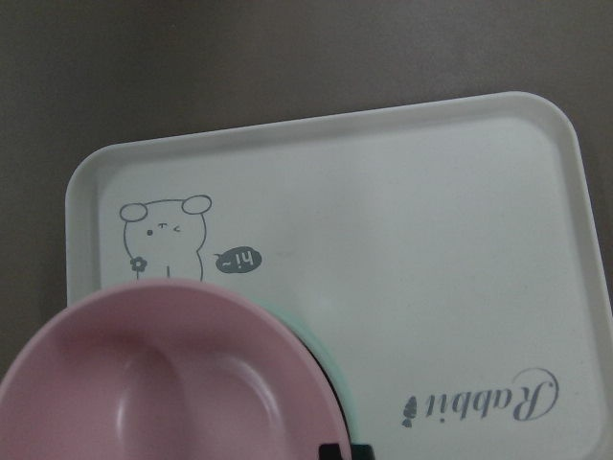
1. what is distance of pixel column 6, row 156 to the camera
Estimated at 0.298 meters.
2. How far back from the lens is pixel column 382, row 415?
It's about 0.251 meters away.
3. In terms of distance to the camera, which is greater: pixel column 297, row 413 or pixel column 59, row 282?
pixel column 59, row 282
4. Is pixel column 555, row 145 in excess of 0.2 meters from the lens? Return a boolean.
True
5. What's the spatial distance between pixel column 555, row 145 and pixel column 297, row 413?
Approximately 0.210 meters.
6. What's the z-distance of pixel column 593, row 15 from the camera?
Roughly 0.272 meters.
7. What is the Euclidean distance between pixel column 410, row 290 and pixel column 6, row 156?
Around 0.280 meters, point to point.
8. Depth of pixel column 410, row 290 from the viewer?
Depth: 0.259 meters.
